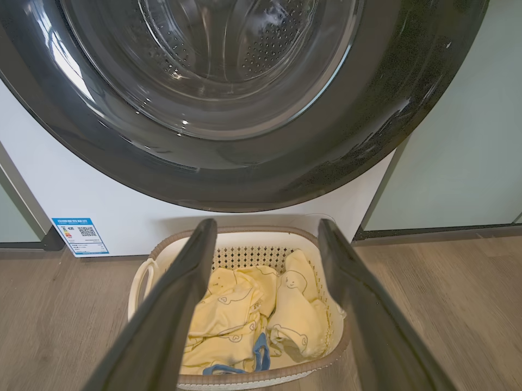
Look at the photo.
**If the washing machine seen at [181, 112] were pushed to the left in the image, would it end up nearer the photo's centre?**
no

**If a hand at the photo's centre retreats from the washing machine seen at [181, 112], does it go right or left?**
right

